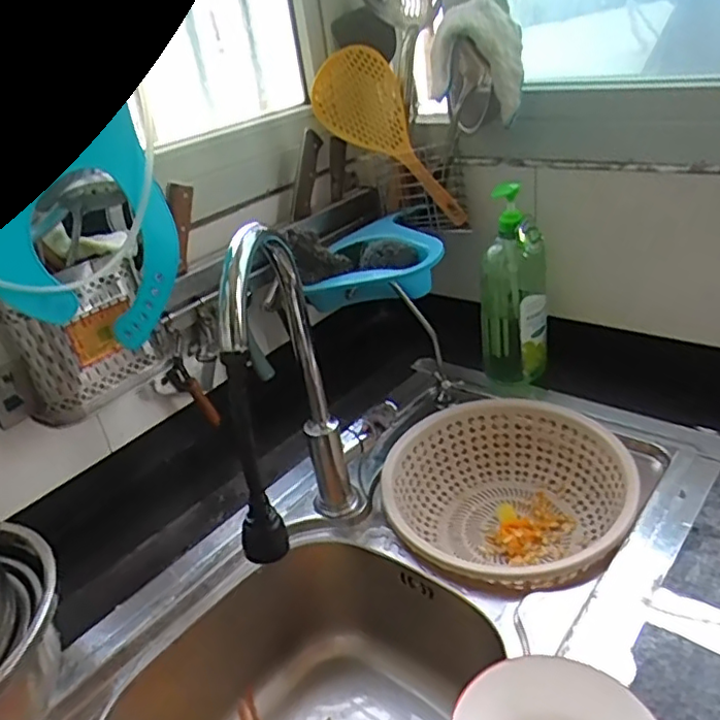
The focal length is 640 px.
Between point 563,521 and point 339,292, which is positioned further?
point 339,292

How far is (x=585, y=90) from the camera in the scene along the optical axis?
3.312ft

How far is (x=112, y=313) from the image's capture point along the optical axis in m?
0.729

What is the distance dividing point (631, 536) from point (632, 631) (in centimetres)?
12.4

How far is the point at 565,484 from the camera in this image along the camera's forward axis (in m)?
0.904

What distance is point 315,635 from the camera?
832 mm

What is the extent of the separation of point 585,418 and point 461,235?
359mm

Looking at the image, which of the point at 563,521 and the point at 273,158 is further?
the point at 273,158

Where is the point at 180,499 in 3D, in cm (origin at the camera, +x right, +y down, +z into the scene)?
(-27.6, 21.5, 97.9)

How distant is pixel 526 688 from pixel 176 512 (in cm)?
63.5

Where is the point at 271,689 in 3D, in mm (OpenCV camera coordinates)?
(-115, 431, 834)

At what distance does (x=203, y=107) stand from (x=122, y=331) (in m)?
0.626

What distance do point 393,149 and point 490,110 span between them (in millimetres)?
172

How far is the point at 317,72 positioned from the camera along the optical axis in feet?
3.680

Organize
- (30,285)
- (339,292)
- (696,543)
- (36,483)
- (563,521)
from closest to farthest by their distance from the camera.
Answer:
(30,285) < (696,543) < (36,483) < (563,521) < (339,292)

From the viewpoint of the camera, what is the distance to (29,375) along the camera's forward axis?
2.271 feet

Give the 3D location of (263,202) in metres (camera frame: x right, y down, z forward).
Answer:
(-0.155, -0.253, 1.028)

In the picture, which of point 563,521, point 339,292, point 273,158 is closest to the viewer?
point 563,521

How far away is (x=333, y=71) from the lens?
3.588 ft

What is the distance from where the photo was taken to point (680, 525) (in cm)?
71.1

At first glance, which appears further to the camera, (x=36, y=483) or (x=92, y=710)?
(x=36, y=483)

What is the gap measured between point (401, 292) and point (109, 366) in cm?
42.1

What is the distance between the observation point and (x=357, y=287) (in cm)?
94.0
